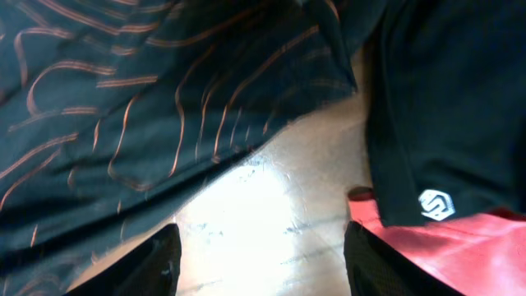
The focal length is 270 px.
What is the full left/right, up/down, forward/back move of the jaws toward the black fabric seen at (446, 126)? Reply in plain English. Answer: 0.091 m to the right, 0.026 m up and 0.051 m forward, gripper frame.
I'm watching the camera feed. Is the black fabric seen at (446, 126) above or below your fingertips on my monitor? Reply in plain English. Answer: In the picture, the black fabric seen at (446, 126) is above the fingertips.
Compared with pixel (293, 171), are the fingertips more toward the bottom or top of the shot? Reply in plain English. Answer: The fingertips are closer to the bottom edge than pixel (293, 171).
